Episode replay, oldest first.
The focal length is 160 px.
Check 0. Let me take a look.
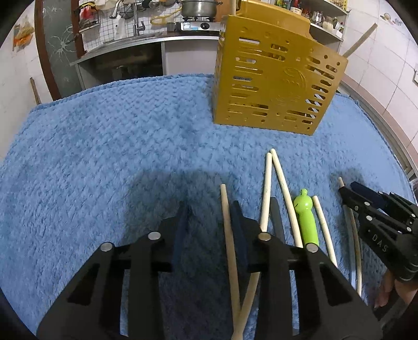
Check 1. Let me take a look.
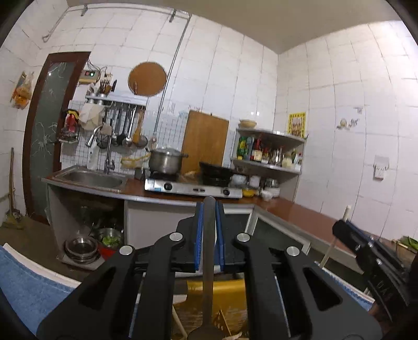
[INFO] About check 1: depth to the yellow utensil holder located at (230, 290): 159 mm
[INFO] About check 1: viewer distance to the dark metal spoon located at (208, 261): 97 mm
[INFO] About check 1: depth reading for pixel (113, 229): 1043 mm
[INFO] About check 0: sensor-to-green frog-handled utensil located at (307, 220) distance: 113 mm
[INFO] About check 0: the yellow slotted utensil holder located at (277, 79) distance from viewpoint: 141 mm
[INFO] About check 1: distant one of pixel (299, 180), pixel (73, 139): pixel (299, 180)
